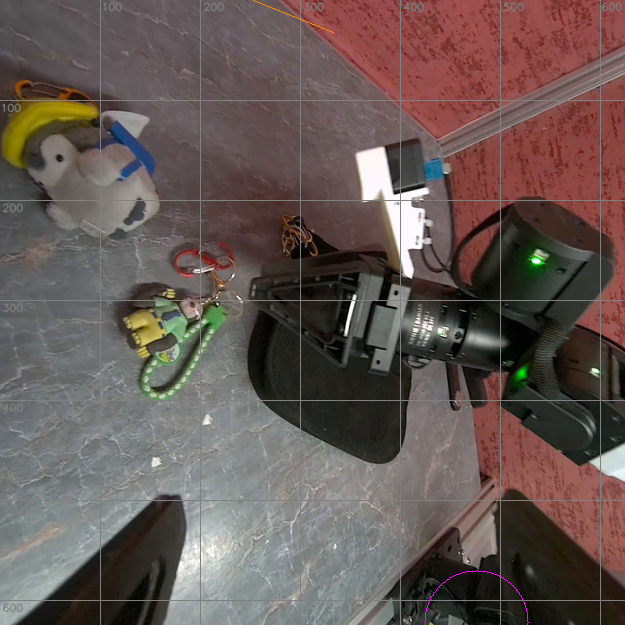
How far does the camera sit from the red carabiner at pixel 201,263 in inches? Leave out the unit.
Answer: 12.7
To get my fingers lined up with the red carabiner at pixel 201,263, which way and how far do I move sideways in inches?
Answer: left by 4.9
